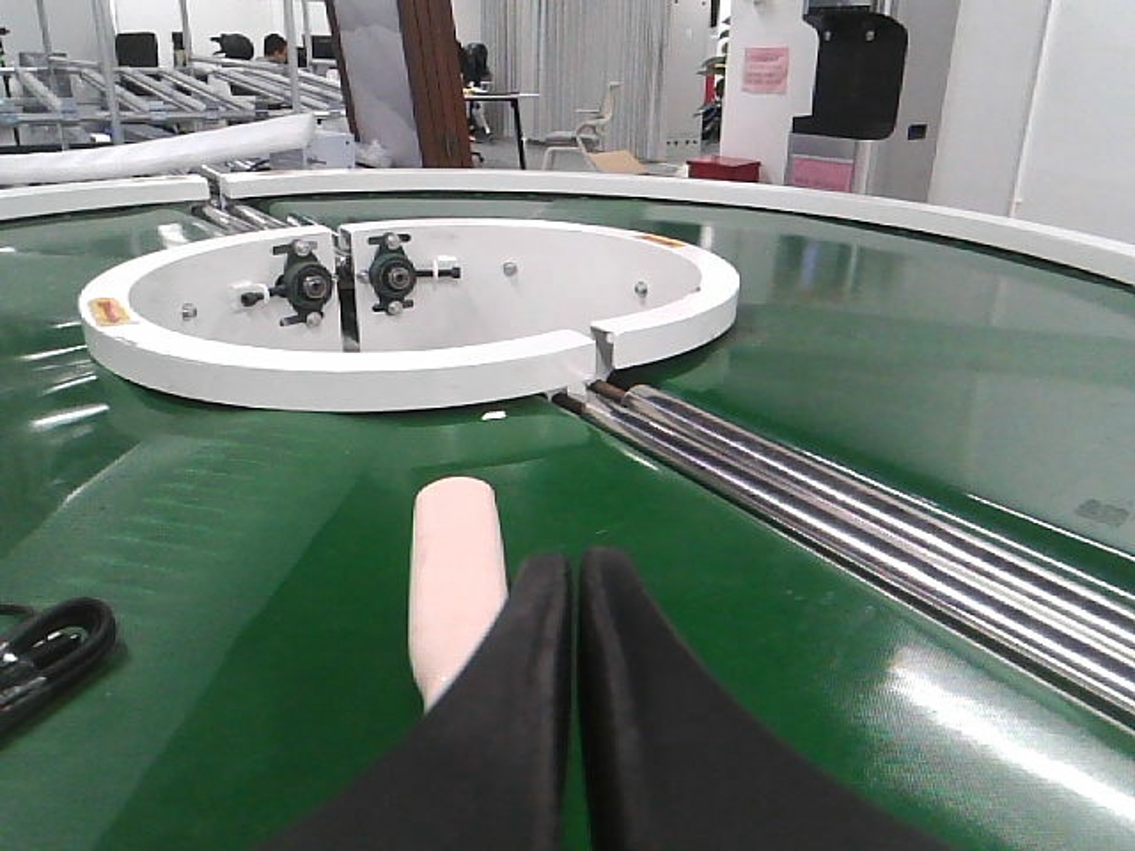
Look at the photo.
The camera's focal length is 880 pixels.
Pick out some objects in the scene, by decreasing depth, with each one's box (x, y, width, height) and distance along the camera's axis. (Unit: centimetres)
- black round valve: [369, 248, 48, 57], 114.0 cm
- black round valve: [273, 261, 62, 56], 106.6 cm
- silver metal rod: [622, 386, 513, 277], 44.9 cm
- silver metal rod: [575, 397, 560, 323], 42.5 cm
- pink cylindrical object: [408, 477, 99, 232], 35.0 cm

